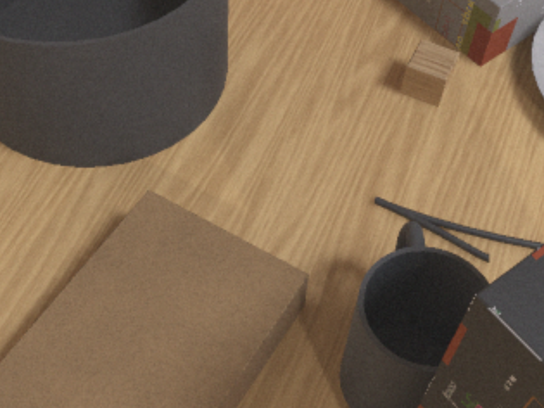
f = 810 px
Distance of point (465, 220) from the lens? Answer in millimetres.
551
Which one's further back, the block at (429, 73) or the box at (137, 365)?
block
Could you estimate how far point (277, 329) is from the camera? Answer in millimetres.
468
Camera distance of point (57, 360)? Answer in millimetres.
440
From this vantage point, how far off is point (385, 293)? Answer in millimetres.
457
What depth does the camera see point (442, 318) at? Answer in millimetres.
470
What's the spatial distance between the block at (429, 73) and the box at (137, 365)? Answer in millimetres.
300
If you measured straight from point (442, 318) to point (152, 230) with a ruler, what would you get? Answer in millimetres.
181
